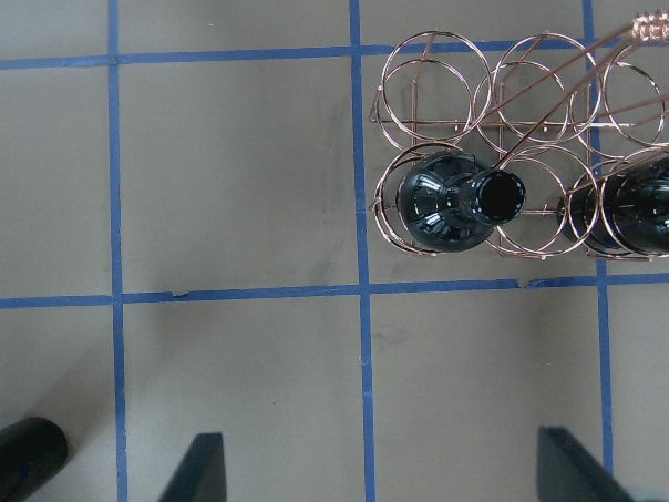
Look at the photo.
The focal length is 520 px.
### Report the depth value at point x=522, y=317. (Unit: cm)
Point x=522, y=317 sits about 50.9 cm away.

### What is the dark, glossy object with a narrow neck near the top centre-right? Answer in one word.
Bottle

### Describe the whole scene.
A grey surface is marked into a grid with blue lines. A rack with round loops sits at the upper right holding dark, glossy items, and a dark rounded object is at the lower left. Two blurry dark shapes, probably gripper fingers, show at the bottom edge.

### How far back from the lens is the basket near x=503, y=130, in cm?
Approximately 51.2 cm.

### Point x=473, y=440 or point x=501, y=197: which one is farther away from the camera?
That's point x=473, y=440.

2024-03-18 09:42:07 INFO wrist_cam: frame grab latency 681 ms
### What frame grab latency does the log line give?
The log line gives a frame grab latency of 681 ms.

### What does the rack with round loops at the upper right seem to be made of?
It seems to be made of copper-coloured metal wire.

